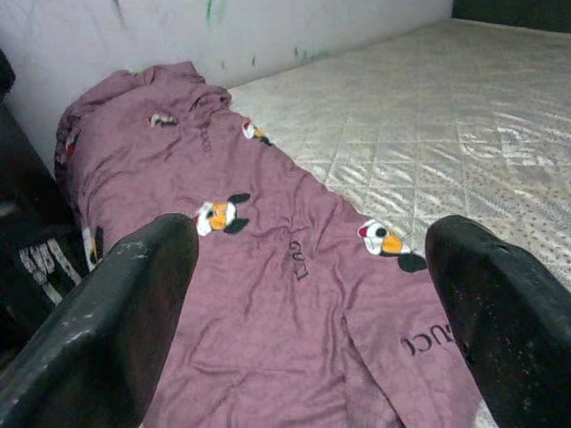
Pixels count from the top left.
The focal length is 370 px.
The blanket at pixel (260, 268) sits 59.6 cm from the camera.
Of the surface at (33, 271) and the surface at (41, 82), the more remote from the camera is the surface at (41, 82).
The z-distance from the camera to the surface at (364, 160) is 83.9 cm.
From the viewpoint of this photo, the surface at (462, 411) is 36.9 cm away.
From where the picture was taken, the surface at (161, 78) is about 112.9 cm away.
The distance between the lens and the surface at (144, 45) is 112.7 cm.
